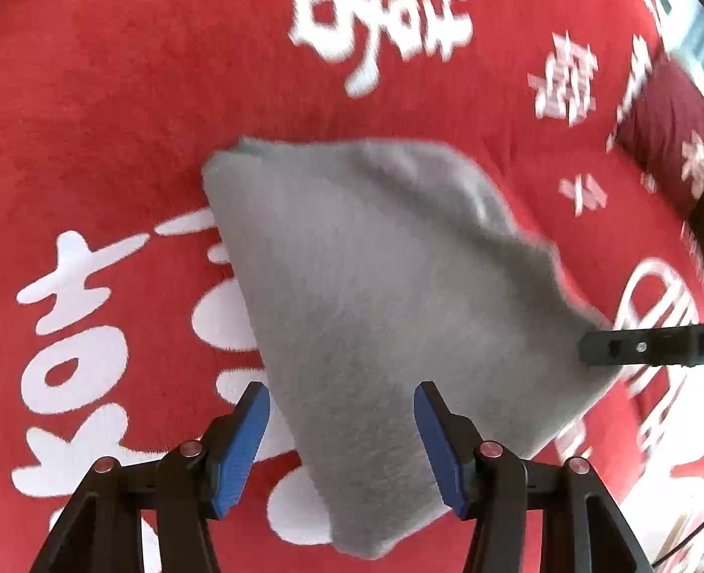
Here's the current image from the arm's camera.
[request] Pick the farther one: the spot at (381, 559) or the spot at (152, 323). Answer in JSON.
[reply] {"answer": "spot at (152, 323)"}
[request] Pick the farther one: the spot at (167, 130) or the spot at (294, 451). Answer in JSON.
[reply] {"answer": "spot at (167, 130)"}
[request] Pick the farther one: the spot at (408, 475) or the spot at (429, 538). Answer in JSON.
[reply] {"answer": "spot at (429, 538)"}
[request] How far is the spot at (353, 228) from me, looking through this camera (inches)? Answer in JSON.
[reply] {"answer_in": 7.8}
